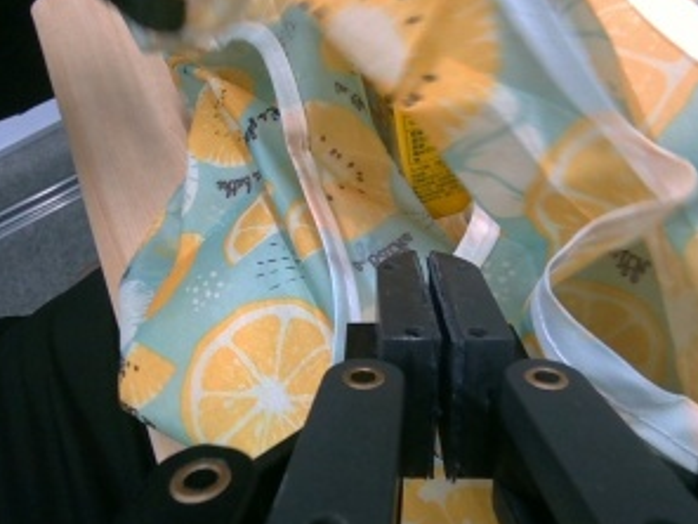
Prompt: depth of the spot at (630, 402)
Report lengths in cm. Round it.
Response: 9 cm

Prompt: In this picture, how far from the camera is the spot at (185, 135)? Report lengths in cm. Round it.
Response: 26 cm

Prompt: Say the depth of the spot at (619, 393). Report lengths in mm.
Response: 87 mm

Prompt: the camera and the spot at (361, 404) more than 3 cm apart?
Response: yes

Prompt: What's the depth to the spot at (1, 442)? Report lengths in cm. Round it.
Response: 25 cm

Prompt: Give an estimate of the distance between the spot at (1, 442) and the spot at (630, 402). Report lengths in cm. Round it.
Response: 28 cm

